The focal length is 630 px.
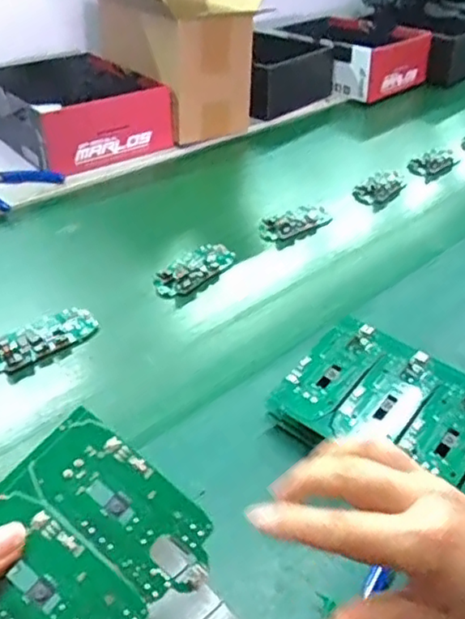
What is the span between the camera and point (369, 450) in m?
0.310

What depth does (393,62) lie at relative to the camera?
40.26 inches

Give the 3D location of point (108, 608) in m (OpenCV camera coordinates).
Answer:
(-0.055, 0.135, 0.297)

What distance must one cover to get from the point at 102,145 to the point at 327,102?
0.411m

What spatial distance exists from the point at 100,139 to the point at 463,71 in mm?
730

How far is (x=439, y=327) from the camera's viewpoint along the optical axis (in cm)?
58.3

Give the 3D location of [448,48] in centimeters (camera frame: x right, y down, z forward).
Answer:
(37.9, -45.9, 106.3)

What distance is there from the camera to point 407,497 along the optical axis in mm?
289

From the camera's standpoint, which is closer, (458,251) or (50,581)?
(50,581)

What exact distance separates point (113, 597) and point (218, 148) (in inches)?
28.72

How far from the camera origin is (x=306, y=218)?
0.732 meters

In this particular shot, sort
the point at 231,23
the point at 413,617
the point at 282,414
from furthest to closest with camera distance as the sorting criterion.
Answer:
the point at 231,23 > the point at 282,414 > the point at 413,617

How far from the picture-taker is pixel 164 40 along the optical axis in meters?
0.810

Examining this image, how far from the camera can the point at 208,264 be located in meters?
0.658

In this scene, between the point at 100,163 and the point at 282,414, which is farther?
the point at 100,163

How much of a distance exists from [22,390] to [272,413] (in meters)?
0.209

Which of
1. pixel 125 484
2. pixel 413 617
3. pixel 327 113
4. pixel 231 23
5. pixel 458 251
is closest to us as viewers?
pixel 413 617

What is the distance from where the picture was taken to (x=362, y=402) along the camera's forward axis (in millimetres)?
461

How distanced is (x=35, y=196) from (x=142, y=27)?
10.64 inches

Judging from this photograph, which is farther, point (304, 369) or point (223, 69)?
point (223, 69)

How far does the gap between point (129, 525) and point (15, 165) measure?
2.136 ft

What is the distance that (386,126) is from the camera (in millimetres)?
1144

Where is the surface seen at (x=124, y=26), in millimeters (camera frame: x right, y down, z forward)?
(-152, -399, 873)
